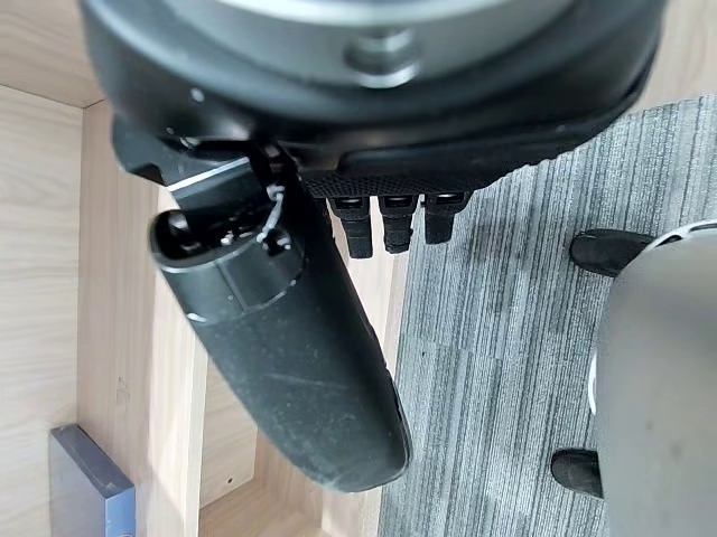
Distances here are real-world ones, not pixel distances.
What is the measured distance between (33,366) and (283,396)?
0.625 meters

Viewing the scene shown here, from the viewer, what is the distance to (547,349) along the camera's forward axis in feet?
1.885

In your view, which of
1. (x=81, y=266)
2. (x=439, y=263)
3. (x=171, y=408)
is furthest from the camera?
(x=439, y=263)

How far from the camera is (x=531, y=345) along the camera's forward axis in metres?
0.588

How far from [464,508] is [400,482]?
0.132 meters

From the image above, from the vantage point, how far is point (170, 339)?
375 mm

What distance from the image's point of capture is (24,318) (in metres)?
0.475

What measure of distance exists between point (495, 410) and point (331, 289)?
0.657m

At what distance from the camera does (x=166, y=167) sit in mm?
60

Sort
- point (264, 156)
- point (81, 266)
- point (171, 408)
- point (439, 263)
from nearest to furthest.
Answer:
point (264, 156), point (171, 408), point (81, 266), point (439, 263)

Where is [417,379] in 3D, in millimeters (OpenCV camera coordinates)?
(124, 211, 703)

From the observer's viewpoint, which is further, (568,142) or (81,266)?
(81,266)

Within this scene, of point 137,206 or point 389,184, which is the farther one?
point 137,206

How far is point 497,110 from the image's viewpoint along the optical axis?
0.168 ft

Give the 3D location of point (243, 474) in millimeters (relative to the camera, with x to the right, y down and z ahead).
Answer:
(-261, 455, 788)

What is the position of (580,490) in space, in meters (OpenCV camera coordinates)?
(0.353, 0.336, 0.536)

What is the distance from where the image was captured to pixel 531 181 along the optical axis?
0.584 m

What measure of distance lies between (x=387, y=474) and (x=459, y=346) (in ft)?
1.985

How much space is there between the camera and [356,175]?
7.1 cm

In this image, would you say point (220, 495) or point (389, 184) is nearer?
point (389, 184)

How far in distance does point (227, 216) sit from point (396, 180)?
0.036 metres

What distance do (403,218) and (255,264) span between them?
0.094m

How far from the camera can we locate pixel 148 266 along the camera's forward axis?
1.305 feet
